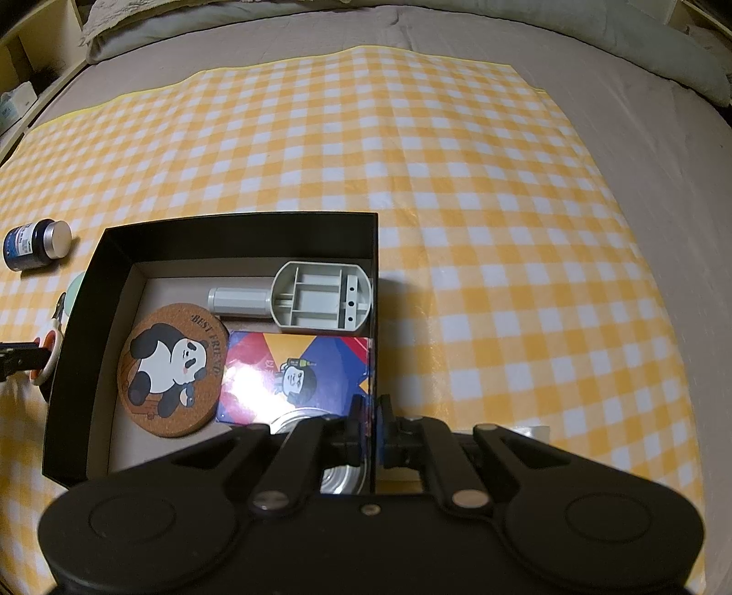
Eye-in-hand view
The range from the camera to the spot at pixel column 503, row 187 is 29 cm.
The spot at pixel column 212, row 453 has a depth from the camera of 8 cm.
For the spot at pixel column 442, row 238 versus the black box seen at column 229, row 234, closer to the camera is the black box seen at column 229, row 234.
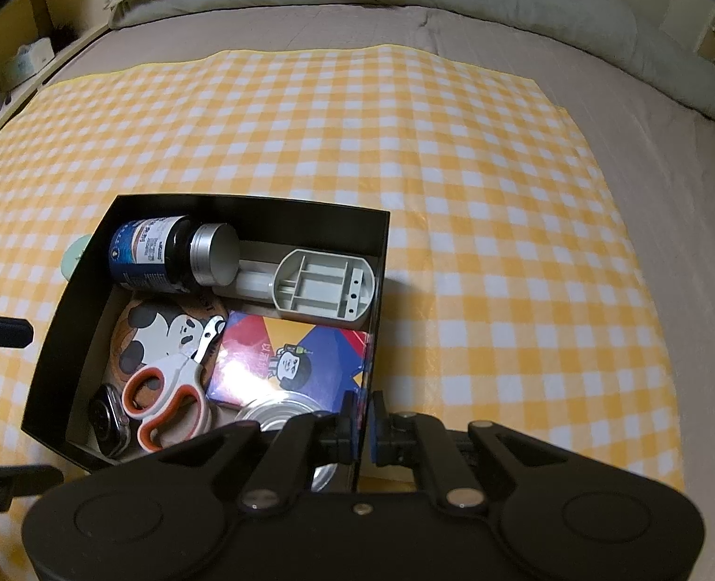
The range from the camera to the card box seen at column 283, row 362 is 20 cm.
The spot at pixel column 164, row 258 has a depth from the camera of 19 cm.
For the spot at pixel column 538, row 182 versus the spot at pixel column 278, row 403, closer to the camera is the spot at pixel column 278, row 403.
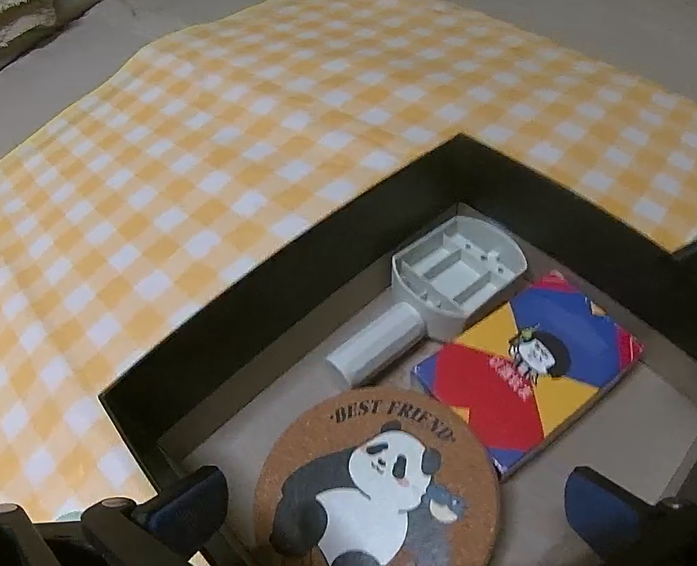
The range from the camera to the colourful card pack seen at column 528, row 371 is 20 cm.
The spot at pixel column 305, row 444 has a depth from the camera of 18 cm.
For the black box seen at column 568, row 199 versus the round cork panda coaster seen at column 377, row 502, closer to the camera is the round cork panda coaster.
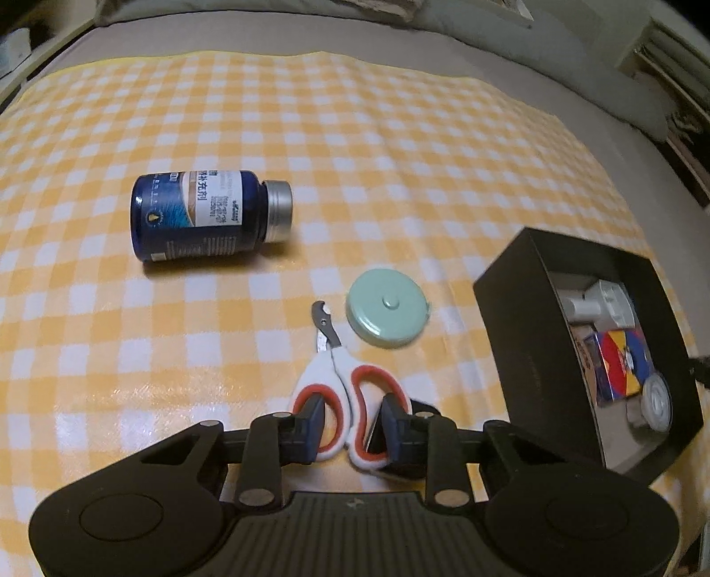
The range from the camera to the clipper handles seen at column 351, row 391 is 17 cm.
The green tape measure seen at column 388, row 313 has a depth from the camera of 19 cm.
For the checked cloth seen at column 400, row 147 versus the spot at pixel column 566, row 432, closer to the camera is the spot at pixel column 566, row 432.
